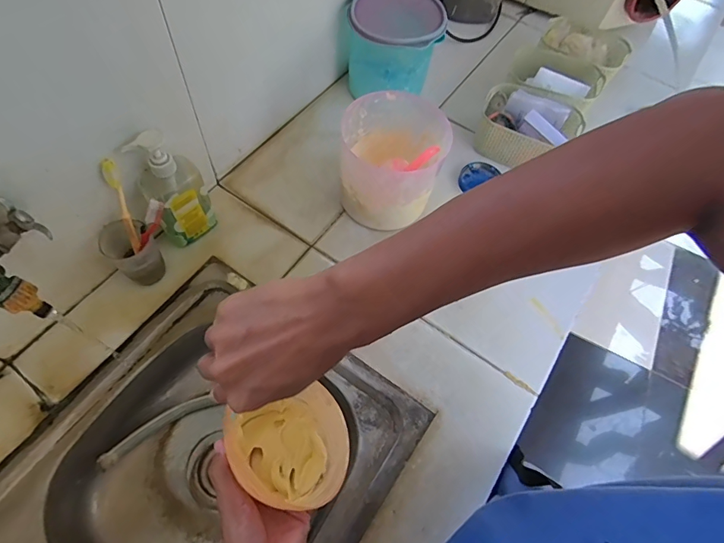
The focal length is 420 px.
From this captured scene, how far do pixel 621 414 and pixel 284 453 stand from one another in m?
1.484

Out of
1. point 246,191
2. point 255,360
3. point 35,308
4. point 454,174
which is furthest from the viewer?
point 454,174

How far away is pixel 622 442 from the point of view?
1462 mm

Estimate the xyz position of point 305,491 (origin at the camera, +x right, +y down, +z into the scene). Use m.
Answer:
(-0.054, 0.207, 0.392)

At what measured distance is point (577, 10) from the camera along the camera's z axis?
3.298 feet

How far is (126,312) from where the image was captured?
0.587 meters

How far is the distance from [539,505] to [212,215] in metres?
0.558

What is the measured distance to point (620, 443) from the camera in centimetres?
145.7

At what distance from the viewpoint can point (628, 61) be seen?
3.029ft

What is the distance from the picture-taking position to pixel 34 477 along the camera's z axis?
0.492 metres

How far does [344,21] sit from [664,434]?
5.249 ft

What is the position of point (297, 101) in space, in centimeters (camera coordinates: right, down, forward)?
(-12.4, -32.3, 79.0)

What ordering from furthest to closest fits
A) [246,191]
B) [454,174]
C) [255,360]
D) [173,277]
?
[454,174] > [246,191] > [173,277] > [255,360]

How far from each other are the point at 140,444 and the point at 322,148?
0.571 meters

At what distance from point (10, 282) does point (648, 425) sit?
5.820 feet

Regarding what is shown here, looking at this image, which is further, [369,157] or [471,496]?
[369,157]

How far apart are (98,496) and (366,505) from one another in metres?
0.366

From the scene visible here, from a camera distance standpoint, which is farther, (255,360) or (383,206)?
(383,206)

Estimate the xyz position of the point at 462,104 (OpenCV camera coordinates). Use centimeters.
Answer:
(24.0, -40.4, 102.5)

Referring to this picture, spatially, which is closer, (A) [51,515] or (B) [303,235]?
(A) [51,515]

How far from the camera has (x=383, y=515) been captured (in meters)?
0.507

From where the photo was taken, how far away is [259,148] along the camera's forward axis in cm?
76.2

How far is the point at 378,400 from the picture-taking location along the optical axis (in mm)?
577
